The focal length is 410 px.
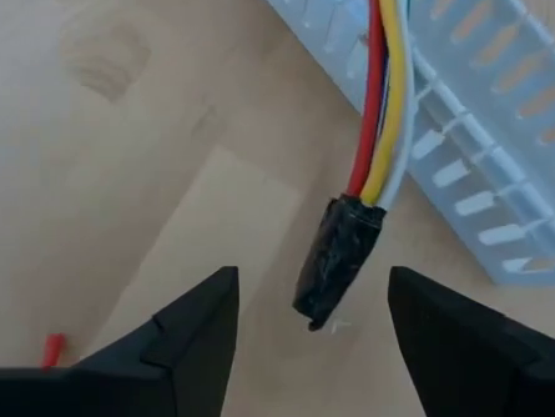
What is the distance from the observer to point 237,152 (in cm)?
16.0

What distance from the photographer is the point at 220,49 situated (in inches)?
6.61

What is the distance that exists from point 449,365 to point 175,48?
0.497 feet

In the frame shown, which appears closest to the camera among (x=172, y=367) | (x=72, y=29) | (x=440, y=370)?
(x=172, y=367)

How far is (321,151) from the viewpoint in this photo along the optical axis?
0.16m

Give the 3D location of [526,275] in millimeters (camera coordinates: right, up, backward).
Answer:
(89, -24, -142)

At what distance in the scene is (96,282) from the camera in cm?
14.5

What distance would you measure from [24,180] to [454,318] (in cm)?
15.0

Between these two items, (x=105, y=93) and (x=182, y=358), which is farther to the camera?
(x=105, y=93)

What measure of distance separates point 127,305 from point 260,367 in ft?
0.17

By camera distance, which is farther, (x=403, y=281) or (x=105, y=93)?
(x=105, y=93)

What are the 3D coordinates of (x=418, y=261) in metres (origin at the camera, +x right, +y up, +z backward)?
(0.055, -0.021, -0.156)

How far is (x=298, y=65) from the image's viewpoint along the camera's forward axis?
16.8 cm

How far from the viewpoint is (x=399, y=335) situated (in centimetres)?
9.8

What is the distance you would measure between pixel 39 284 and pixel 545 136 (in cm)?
19.9

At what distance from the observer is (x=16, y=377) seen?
0.115ft

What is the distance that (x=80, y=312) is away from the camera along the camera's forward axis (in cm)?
14.2
